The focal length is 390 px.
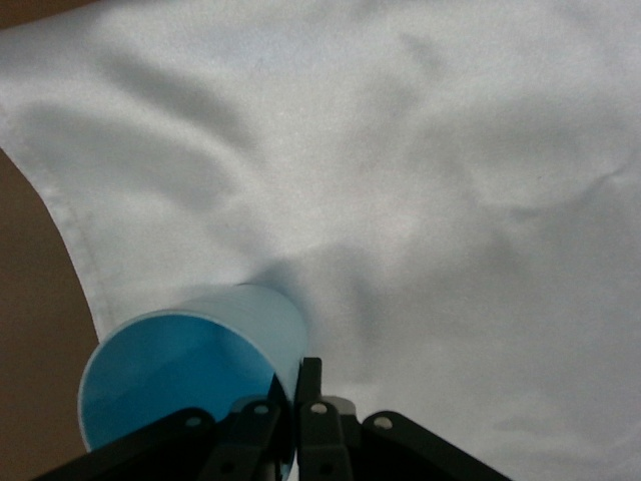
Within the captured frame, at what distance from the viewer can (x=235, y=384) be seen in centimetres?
20.3

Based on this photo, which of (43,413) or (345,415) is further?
(43,413)

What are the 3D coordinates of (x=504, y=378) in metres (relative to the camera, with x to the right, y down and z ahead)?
(0.099, 0.073, 0.212)

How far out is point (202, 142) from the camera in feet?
0.62

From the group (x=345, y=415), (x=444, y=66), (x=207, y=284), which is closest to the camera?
(x=345, y=415)

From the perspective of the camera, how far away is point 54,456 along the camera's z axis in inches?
9.15

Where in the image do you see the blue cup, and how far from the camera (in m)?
(191, 371), 0.185 m

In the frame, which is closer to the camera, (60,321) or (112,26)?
(112,26)

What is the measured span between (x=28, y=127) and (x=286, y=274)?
141 mm

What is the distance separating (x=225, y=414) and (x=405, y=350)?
9.8cm

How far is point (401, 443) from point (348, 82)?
0.507 ft

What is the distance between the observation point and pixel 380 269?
8.01 inches

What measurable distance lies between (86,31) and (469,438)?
0.28m

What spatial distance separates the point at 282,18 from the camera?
0.586 ft

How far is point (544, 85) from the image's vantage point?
185mm

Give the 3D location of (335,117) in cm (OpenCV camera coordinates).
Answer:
(0.6, -6.2, 18.8)

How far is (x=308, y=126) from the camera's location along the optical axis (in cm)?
18.9

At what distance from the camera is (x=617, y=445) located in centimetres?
21.5
